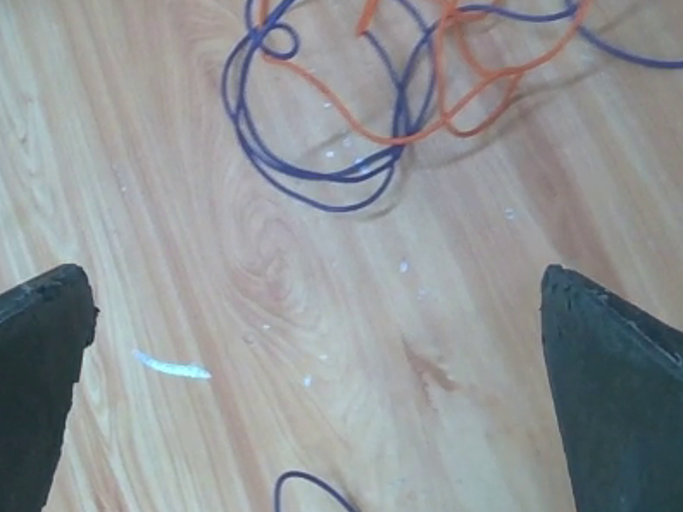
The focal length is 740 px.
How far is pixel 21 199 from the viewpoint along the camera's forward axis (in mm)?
313

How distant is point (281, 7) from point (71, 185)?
11.5 centimetres

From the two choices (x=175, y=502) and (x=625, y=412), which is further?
(x=175, y=502)

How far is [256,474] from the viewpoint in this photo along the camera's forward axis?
0.28 metres

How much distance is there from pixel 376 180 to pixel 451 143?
1.14 inches

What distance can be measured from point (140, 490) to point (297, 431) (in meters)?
0.07

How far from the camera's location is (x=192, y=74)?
28.6 centimetres

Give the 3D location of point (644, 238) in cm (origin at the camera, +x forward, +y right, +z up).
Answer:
(23.3, 9.5, 0.6)

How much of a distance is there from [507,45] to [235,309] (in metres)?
0.14

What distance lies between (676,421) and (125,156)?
9.89 inches

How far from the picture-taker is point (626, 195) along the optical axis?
9.24 inches

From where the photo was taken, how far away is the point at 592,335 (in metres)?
0.12

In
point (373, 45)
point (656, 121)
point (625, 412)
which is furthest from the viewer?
point (373, 45)

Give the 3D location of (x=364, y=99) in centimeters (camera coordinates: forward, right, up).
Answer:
(26.3, 0.8, 5.7)

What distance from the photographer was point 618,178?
0.24 m

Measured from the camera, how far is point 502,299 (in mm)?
248

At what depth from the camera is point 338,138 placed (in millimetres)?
266

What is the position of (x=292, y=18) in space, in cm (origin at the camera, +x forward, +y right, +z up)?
(27.2, -1.8, 9.0)

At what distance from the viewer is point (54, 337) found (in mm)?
132

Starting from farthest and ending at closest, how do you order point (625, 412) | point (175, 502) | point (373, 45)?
point (175, 502) > point (373, 45) > point (625, 412)

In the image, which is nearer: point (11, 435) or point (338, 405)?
point (11, 435)

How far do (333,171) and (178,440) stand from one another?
0.12m

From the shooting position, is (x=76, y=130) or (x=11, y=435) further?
(x=76, y=130)
